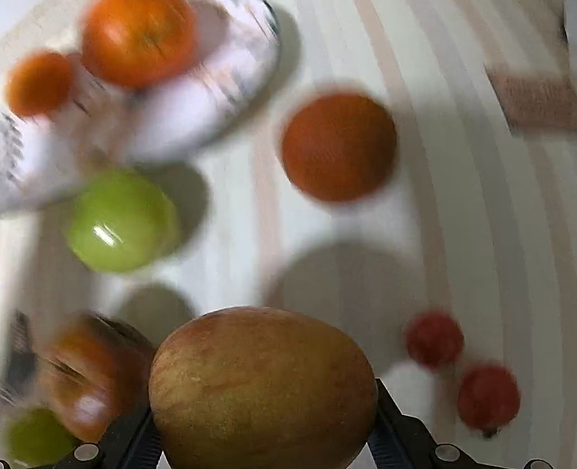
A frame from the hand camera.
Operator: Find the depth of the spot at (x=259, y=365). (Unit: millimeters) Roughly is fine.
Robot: Approximately 72 millimetres.
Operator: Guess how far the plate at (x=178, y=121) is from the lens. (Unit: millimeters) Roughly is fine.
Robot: Approximately 191 millimetres.
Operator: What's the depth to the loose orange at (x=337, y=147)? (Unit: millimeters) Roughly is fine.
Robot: Approximately 129 millimetres.
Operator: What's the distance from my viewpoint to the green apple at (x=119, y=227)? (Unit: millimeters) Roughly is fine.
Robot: Approximately 140 millimetres.
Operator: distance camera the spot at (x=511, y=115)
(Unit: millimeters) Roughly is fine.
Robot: Approximately 161 millimetres.
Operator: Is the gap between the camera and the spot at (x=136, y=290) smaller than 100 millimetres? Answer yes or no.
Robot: No.
